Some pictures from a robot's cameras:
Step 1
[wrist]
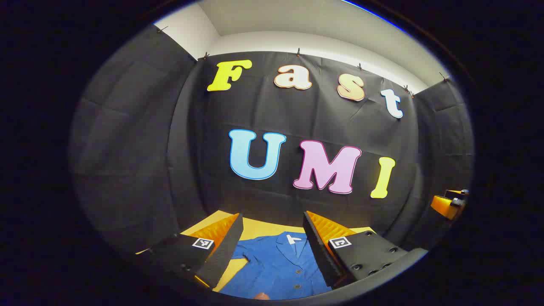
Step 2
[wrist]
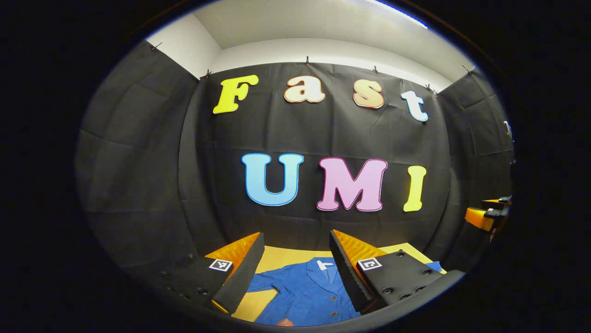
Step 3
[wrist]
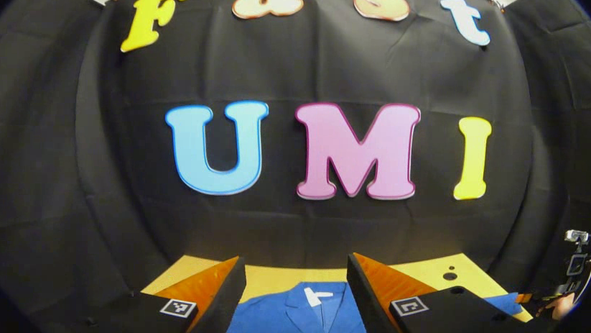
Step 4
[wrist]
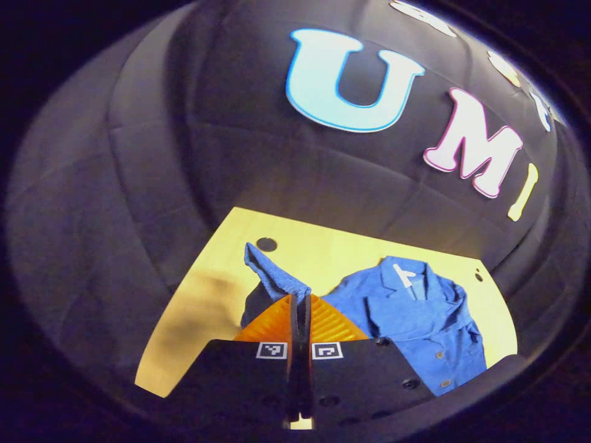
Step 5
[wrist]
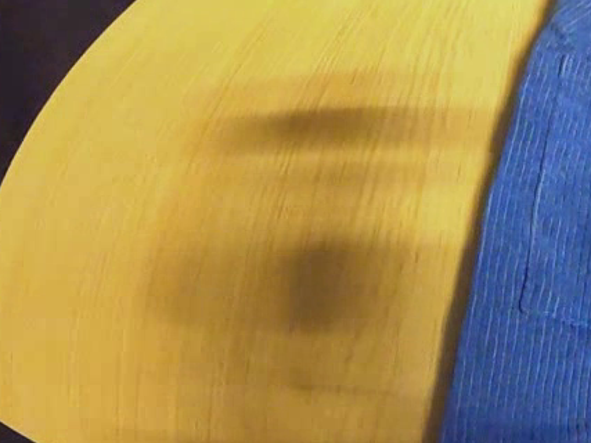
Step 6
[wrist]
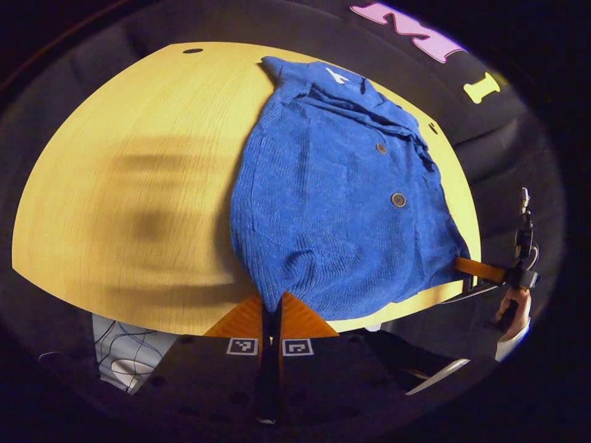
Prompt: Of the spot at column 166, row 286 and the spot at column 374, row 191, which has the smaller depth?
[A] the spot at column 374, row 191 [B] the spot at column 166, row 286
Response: B

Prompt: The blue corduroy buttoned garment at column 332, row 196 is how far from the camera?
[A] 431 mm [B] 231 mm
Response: B

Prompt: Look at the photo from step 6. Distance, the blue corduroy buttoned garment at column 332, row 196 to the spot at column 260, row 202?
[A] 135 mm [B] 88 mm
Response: B

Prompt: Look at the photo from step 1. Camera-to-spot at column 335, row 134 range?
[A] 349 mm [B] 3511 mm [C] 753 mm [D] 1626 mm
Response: C

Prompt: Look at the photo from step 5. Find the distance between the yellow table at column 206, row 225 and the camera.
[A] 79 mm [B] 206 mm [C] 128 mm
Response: B

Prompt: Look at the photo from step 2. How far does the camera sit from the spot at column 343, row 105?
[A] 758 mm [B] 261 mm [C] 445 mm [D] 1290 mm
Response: A

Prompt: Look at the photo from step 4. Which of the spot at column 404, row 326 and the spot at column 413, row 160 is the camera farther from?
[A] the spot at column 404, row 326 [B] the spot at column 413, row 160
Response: B

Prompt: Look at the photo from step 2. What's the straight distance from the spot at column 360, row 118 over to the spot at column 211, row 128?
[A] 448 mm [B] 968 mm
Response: B

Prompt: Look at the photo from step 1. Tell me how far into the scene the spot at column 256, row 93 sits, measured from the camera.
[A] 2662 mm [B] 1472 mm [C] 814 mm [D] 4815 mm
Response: C

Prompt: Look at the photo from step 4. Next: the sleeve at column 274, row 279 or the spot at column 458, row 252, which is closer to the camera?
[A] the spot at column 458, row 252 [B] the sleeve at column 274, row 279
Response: B

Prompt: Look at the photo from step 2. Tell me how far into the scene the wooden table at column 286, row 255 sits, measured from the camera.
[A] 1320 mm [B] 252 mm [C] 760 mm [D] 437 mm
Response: C

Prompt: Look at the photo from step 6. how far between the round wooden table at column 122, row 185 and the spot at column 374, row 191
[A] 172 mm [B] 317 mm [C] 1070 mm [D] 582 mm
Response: B

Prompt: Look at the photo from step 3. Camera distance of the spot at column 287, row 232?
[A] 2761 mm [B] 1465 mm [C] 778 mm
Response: C

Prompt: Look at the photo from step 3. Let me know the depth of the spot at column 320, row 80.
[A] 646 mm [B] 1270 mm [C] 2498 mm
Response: A

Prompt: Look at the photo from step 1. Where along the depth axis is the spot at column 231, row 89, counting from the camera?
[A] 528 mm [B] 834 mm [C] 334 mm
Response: B

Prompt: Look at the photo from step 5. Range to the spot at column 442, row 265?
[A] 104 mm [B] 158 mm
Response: B

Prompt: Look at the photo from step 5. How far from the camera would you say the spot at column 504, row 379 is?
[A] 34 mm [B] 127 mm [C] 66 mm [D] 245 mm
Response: B

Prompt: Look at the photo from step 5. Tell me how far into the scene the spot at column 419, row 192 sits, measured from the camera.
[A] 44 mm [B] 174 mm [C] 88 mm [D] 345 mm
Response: B

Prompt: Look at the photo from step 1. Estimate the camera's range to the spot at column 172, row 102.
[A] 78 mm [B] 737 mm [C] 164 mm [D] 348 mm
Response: B

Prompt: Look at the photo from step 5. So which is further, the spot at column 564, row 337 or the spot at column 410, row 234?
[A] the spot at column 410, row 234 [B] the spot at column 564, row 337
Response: A

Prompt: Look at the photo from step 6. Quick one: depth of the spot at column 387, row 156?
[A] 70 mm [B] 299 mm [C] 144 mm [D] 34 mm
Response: B

